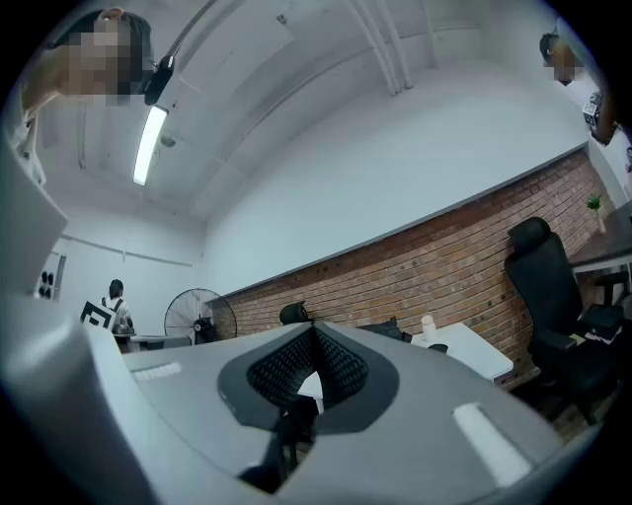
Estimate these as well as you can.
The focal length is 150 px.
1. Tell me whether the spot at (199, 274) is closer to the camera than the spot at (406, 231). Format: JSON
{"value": false}
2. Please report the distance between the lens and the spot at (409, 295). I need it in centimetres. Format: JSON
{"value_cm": 84.6}
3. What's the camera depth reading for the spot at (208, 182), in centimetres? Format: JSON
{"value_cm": 200.5}
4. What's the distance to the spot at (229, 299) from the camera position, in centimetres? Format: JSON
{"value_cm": 196.9}
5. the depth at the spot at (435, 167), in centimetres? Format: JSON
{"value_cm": 76.3}
